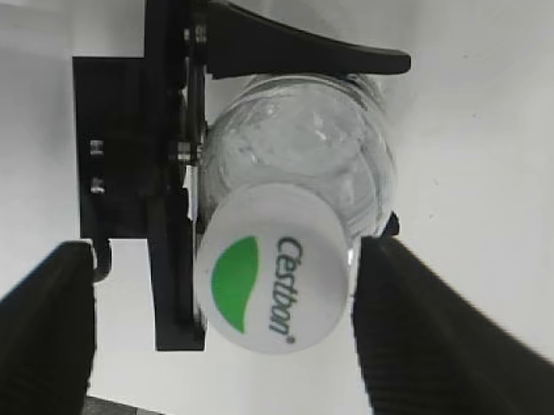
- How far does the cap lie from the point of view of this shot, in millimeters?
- 131 millimetres.
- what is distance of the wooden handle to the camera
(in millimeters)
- Not in this picture.
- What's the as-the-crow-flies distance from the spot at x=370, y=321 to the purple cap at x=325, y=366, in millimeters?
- No purple cap visible.
